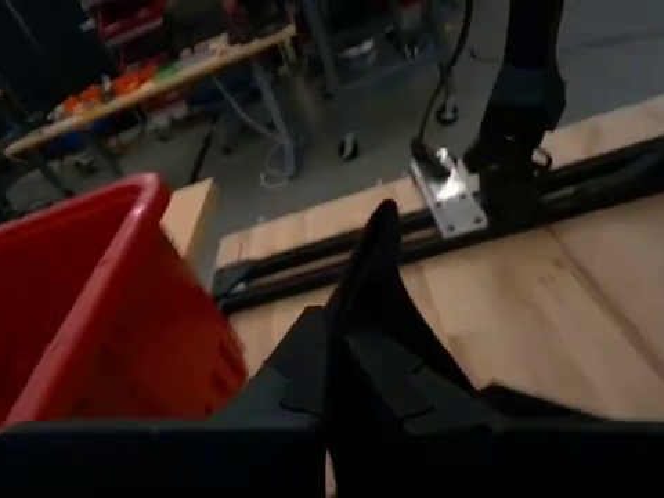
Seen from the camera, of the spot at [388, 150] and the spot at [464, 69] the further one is the spot at [464, 69].
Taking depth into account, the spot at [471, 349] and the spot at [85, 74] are 4.187 m apart.
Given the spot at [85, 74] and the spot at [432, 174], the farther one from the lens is the spot at [85, 74].
